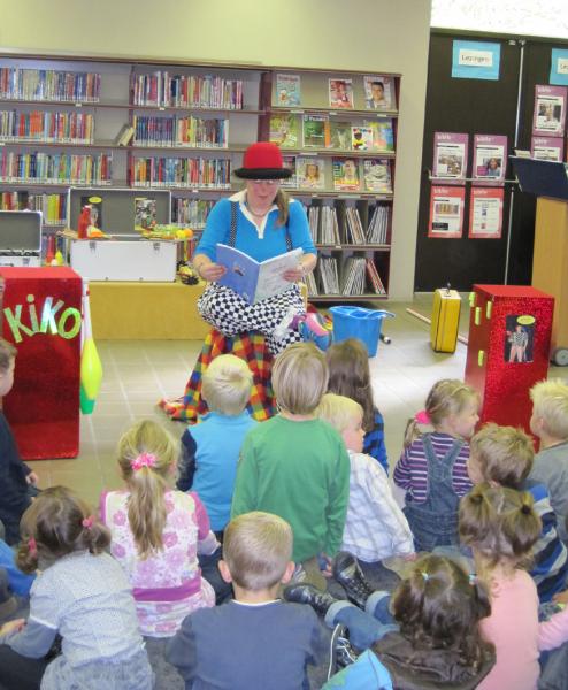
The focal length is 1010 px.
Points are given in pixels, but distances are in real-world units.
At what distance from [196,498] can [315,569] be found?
0.52 metres

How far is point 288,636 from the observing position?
7.52ft

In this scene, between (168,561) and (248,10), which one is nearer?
(168,561)

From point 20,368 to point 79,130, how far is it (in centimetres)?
415

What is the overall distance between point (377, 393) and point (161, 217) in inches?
103

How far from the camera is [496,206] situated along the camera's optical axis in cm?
955

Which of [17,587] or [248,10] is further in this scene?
[248,10]

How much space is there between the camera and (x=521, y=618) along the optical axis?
8.46 feet

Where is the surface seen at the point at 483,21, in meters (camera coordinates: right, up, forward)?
(1.82, 2.96, 9.27)

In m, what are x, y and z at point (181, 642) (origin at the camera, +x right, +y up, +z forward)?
(-0.24, -0.68, 2.32)

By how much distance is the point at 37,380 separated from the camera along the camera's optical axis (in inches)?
180

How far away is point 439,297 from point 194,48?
120 inches

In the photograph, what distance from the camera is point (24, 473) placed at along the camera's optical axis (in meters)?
3.76

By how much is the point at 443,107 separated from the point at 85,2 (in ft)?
10.8

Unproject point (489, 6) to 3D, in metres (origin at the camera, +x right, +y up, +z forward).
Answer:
(1.87, 3.09, 9.27)

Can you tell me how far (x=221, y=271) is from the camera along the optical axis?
186 inches

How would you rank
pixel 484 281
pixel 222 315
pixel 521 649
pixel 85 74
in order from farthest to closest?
pixel 484 281, pixel 85 74, pixel 222 315, pixel 521 649

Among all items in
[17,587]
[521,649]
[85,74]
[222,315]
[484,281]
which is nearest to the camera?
[521,649]

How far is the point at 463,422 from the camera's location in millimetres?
3525

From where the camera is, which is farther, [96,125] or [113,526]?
[96,125]

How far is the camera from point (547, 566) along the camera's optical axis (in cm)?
307

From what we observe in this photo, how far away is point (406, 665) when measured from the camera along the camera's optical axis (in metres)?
2.31

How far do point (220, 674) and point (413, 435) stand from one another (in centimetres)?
151
